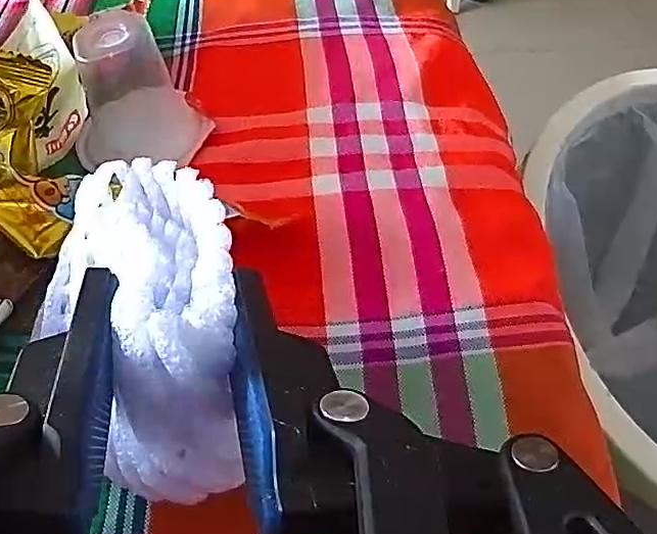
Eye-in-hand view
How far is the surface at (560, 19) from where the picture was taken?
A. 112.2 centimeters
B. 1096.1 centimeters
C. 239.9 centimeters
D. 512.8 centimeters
A
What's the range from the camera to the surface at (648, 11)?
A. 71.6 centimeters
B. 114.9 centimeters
B
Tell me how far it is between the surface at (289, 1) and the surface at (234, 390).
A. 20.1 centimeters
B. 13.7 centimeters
A
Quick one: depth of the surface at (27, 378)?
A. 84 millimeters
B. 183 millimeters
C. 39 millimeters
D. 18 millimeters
A
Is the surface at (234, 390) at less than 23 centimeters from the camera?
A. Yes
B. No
A
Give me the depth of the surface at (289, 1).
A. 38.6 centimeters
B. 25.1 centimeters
B
